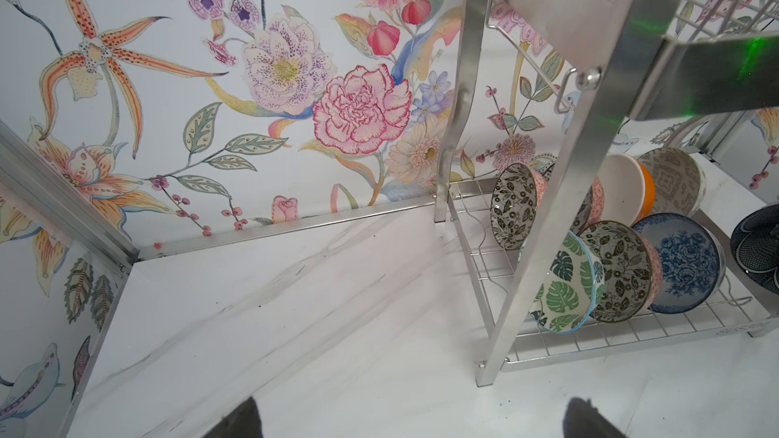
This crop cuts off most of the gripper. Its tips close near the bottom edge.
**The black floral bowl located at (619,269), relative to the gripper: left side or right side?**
right

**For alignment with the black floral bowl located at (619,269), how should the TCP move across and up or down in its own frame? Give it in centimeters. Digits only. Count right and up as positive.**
(24.0, -10.2)

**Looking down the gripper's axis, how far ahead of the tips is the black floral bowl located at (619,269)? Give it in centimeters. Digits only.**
24.6

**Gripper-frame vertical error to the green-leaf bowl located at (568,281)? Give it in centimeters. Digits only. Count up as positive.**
-11.8

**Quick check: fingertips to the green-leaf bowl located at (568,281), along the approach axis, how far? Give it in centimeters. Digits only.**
24.8

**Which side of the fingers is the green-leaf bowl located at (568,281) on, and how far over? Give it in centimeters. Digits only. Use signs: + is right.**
18.5

